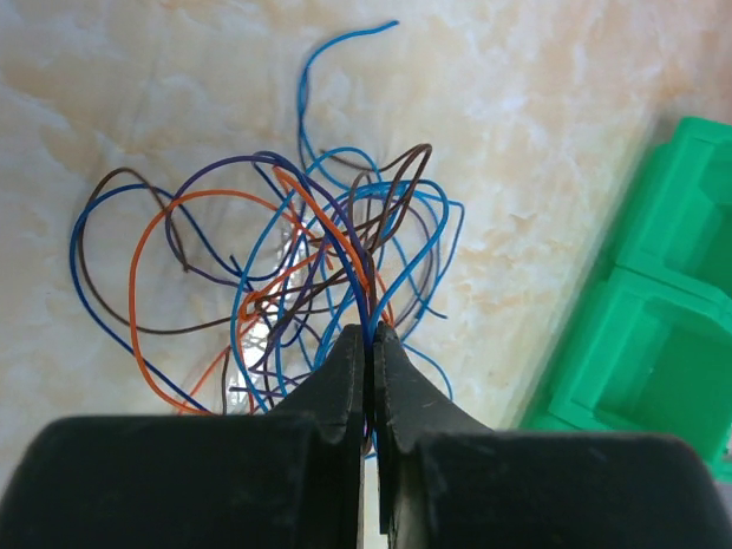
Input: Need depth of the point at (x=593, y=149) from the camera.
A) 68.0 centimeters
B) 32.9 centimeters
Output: B
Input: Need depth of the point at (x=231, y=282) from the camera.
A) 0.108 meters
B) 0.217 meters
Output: B
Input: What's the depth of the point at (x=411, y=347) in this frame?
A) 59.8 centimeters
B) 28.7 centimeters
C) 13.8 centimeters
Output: B
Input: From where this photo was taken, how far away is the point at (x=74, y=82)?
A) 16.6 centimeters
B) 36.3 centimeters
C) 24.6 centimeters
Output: A
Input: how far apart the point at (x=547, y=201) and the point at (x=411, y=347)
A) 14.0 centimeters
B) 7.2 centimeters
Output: A
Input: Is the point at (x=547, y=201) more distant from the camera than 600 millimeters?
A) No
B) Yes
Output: A
